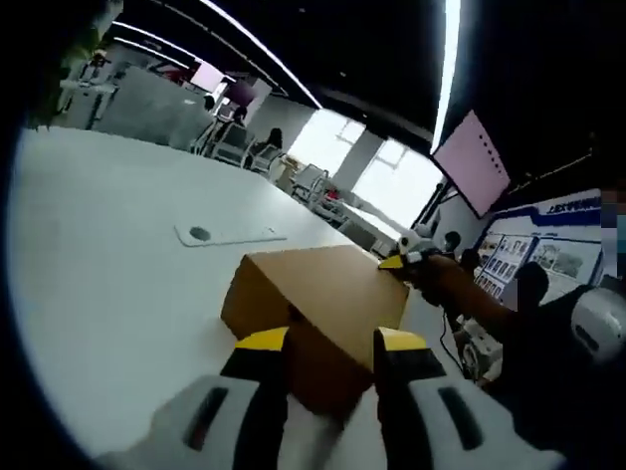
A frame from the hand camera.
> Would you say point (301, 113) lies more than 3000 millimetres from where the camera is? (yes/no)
yes
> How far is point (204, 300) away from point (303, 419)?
approx. 141 millimetres
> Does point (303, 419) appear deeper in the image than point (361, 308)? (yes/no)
no
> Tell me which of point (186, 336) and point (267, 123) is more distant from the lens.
point (267, 123)
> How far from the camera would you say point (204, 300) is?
approx. 178 millimetres
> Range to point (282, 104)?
approx. 4816 millimetres
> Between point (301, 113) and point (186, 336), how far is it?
approx. 5658 millimetres
